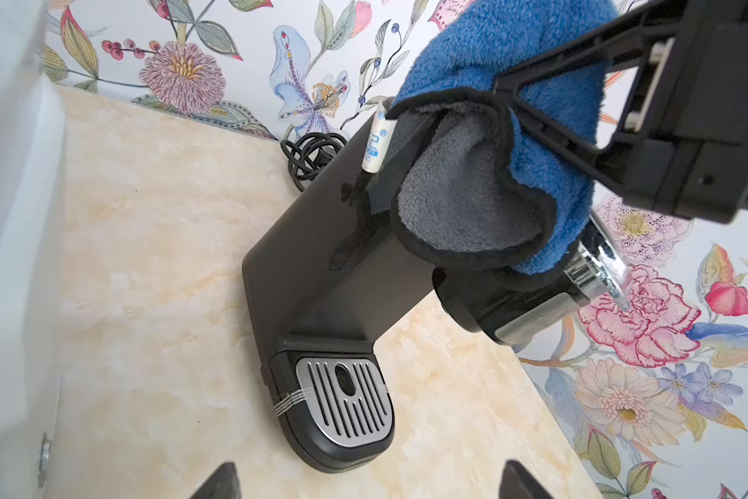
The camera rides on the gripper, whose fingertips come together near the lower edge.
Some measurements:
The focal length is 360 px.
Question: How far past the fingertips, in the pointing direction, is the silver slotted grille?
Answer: 14.6 centimeters.

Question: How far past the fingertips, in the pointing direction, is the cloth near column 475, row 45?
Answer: 12.6 centimeters.

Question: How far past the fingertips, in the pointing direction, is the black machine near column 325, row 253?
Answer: 17.2 centimeters.

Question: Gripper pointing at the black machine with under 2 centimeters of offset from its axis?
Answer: No.

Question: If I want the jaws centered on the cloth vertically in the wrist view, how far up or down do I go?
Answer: Up: 10.2 centimeters.

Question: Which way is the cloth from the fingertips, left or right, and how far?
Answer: Right: 4.6 centimeters.

